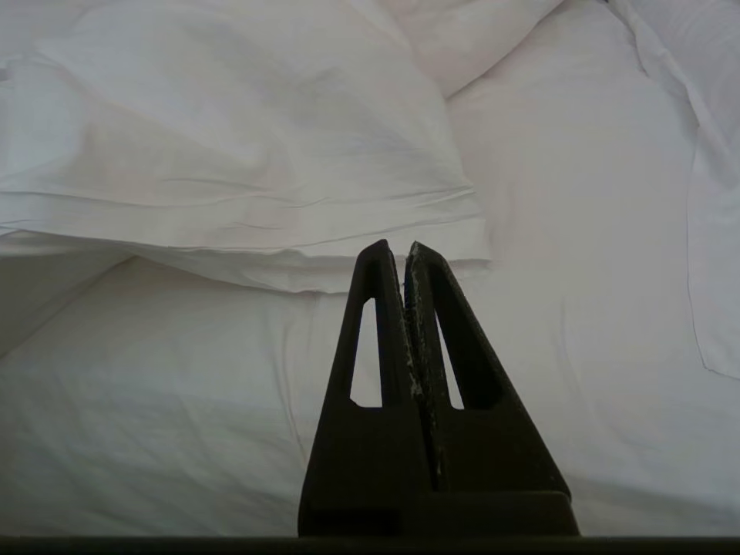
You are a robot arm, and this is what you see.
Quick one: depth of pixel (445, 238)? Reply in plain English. Looking through the camera, pixel (445, 238) is about 35.1 cm away.
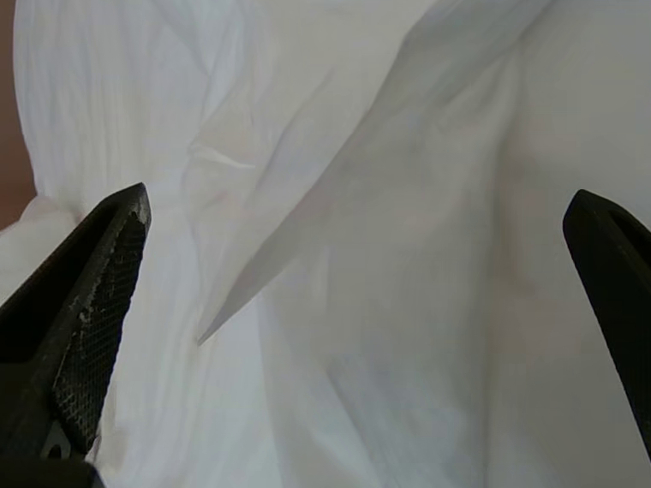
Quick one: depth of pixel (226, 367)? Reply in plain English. Looking through the camera, pixel (226, 367) is about 43.6 cm away.
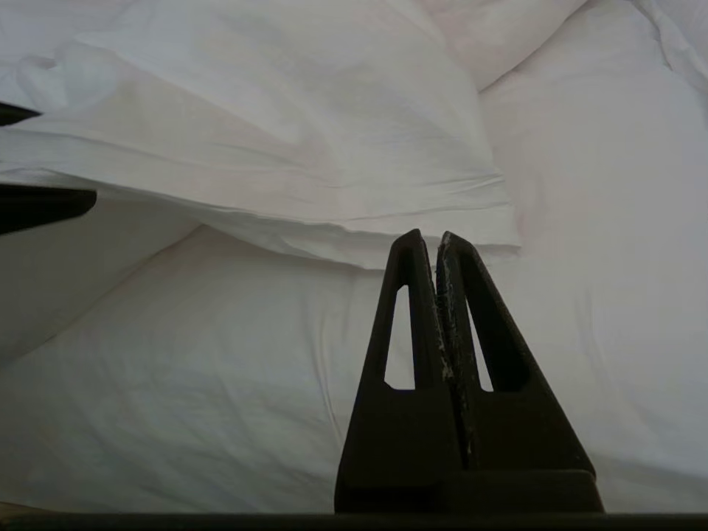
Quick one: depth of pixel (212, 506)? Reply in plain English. Looking through the camera, pixel (212, 506) is about 38.6 cm away.
